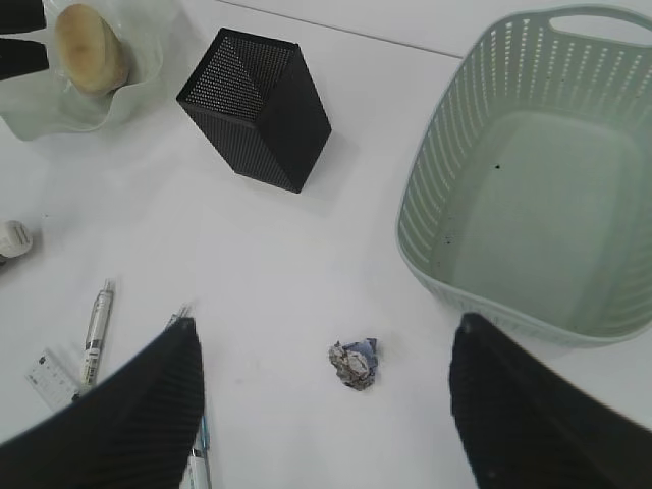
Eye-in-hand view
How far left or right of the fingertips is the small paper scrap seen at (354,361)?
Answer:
2.4 cm right.
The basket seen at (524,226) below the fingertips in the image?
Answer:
No.
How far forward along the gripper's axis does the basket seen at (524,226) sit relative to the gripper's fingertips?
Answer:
Approx. 23.8 cm.
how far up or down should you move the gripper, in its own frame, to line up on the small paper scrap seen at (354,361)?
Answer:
15.8 cm down.
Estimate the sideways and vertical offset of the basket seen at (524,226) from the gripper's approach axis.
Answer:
15.4 cm right; 8.3 cm down.
